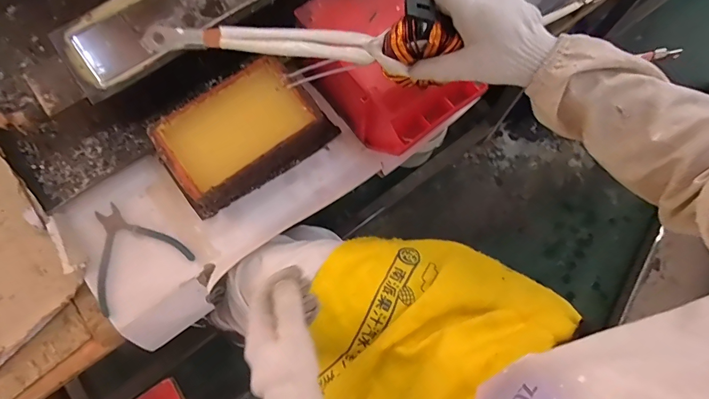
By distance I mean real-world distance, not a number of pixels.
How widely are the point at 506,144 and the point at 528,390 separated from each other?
1.348 m

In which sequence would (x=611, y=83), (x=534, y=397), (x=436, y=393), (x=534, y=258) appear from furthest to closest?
(x=534, y=258) → (x=436, y=393) → (x=611, y=83) → (x=534, y=397)

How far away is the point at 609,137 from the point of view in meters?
0.372

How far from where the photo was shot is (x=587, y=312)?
4.304 ft

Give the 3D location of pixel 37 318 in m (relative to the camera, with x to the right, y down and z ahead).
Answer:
(-0.429, 0.161, 0.537)

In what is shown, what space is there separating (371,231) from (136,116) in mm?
885

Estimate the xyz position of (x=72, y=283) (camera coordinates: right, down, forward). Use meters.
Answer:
(-0.391, 0.116, 0.549)

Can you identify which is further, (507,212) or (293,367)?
(507,212)

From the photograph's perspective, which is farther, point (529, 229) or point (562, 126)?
point (529, 229)

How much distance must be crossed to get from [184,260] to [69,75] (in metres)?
0.302

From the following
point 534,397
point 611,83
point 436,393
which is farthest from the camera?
point 436,393

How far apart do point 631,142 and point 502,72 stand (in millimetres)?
129

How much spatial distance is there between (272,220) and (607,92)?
41.9 centimetres

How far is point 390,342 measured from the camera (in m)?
0.443

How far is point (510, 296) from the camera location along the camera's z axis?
0.464 m

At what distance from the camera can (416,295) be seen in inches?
18.54

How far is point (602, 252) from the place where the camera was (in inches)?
54.59

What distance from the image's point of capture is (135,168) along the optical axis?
580 millimetres

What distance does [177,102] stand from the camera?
2.035 feet

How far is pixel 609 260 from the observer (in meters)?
1.376

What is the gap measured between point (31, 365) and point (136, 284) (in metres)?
0.173

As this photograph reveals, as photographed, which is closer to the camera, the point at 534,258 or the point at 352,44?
the point at 352,44

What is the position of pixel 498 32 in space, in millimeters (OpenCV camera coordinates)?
(129, -149, 353)
